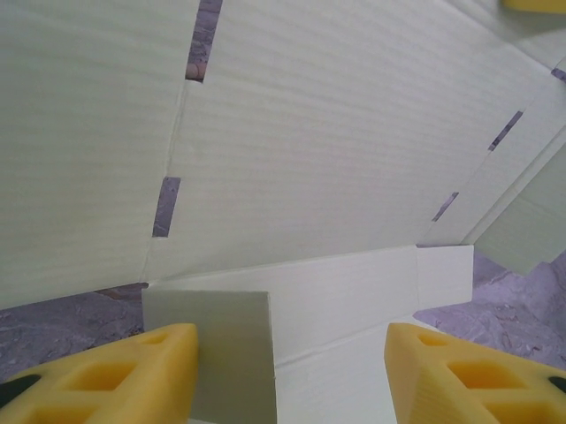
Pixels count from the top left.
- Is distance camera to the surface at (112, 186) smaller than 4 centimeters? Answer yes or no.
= No
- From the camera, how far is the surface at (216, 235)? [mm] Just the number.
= 112
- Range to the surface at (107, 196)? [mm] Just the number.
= 88
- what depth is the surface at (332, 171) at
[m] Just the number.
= 0.121
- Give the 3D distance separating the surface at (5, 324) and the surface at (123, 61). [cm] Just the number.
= 15.8
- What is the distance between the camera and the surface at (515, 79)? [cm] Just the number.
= 13.6
